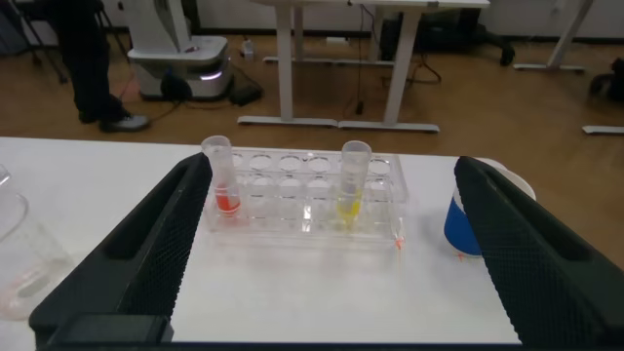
Query: Depth check: is pixel x=274, y=87 in front of the yellow tube @ x=352, y=187 from the camera's point of view? Yes or no?
Result: no
Query: How far from the camera would you say pixel x=351, y=158 is? [cm]
Result: 32.1 centimetres
Query: How much is the distance from the yellow tube @ x=352, y=187 to pixel x=140, y=38? [cm]
Result: 206.3 centimetres
Query: Pixel x=365, y=31 — depth? [cm]
Result: 315.5 centimetres
Query: depth from camera for pixel x=253, y=304
[cm]
Result: 33.1 centimetres
Query: Is pixel x=140, y=38 farther from the camera than pixel x=27, y=336, or is it the other way around?
Result: pixel x=140, y=38
